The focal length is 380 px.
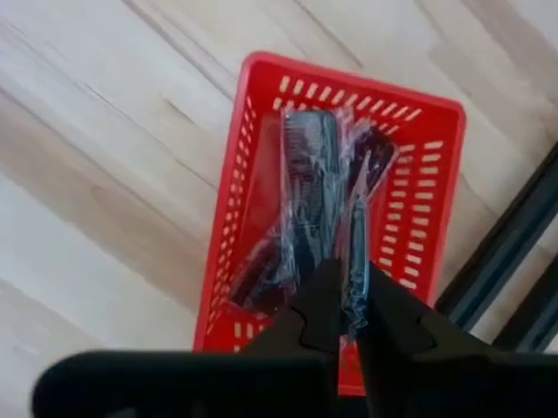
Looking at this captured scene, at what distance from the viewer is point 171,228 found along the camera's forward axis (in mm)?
219

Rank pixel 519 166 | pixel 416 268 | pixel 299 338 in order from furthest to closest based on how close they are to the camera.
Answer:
pixel 519 166 → pixel 416 268 → pixel 299 338

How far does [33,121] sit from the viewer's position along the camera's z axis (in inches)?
8.25

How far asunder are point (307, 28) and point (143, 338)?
0.203 meters

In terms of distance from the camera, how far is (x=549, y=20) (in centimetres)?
23.9

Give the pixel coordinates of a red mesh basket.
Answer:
[417, 197]

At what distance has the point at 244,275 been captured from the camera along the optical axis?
0.659ft

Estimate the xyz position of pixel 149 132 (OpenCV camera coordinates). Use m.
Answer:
(-0.071, -0.042, 0.216)

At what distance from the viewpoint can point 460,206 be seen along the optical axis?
238mm

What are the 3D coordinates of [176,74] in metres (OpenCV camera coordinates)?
(-0.057, -0.075, 0.216)

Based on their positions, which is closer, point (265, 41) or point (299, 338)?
point (299, 338)

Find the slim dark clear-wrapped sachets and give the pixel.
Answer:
(308, 209)

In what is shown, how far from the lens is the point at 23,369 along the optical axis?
0.704 feet

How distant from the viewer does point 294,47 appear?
0.222 metres

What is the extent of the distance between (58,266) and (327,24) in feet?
0.669

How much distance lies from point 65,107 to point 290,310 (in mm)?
194

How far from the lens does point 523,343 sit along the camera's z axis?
23.2 cm

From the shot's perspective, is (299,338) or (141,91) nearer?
(299,338)

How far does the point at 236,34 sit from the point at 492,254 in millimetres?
206
